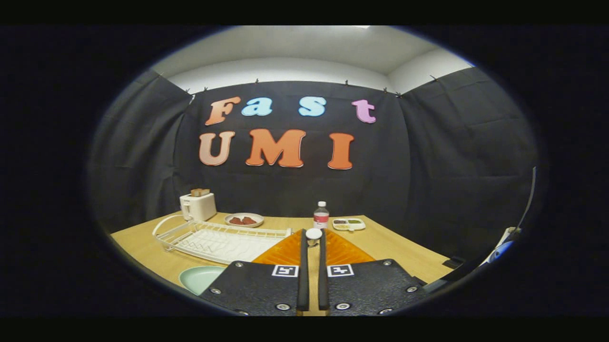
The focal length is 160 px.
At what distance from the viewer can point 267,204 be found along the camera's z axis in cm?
89.4

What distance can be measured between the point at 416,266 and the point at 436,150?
0.799 meters

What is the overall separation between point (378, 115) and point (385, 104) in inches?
6.17

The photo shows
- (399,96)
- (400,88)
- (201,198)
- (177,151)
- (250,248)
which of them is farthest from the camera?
(400,88)

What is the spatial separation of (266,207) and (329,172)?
45.2cm

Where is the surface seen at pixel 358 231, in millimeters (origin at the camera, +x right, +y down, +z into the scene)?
(240, 297, 682)

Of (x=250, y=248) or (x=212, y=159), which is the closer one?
(x=250, y=248)

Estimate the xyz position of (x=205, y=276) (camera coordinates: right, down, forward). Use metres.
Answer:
(-0.239, 0.265, 0.226)

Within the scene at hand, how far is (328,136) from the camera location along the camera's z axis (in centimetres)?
92.2

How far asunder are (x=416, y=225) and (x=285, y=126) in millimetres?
1122

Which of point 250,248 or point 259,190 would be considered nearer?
point 250,248

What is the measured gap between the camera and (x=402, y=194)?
2.958 ft

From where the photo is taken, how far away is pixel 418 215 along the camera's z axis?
2.616 ft

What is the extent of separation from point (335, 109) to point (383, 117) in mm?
364

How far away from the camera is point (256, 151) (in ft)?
2.931

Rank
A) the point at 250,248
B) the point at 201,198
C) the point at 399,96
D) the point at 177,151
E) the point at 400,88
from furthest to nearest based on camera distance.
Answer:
the point at 400,88 > the point at 399,96 > the point at 177,151 > the point at 201,198 > the point at 250,248

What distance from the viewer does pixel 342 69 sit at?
1274mm

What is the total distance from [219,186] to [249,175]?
22.2cm

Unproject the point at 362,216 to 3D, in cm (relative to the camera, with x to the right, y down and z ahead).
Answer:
(35.4, 29.4, 93.7)

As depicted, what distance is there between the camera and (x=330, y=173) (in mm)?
921

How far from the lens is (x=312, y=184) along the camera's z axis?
0.913 m

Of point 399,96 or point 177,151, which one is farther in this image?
point 399,96

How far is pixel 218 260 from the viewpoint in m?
0.309
